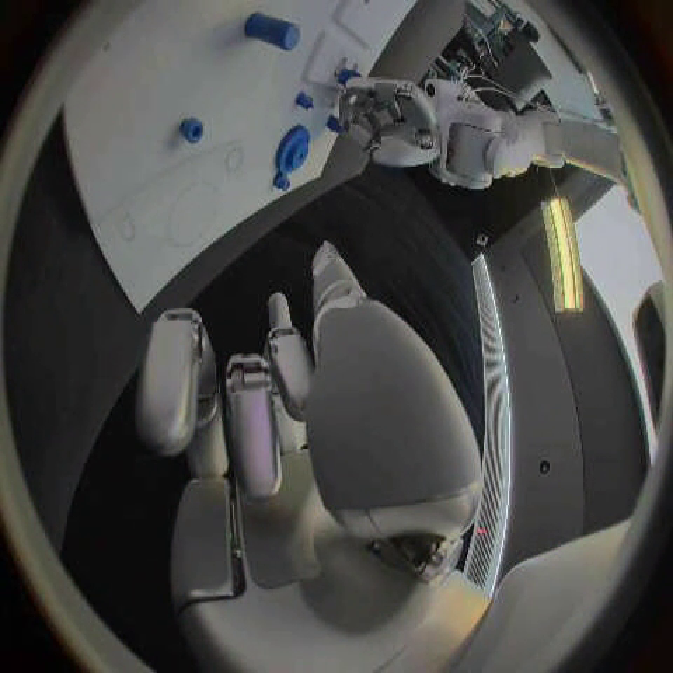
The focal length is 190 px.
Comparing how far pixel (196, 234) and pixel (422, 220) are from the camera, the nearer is pixel (196, 234).
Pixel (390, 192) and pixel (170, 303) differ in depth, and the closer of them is pixel (170, 303).
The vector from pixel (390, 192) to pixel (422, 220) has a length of 44 cm.
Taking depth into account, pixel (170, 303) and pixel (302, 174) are 28 cm apart.
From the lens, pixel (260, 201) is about 24 cm away.
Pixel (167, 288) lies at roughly 18 cm from the camera.
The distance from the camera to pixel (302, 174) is 30 cm.
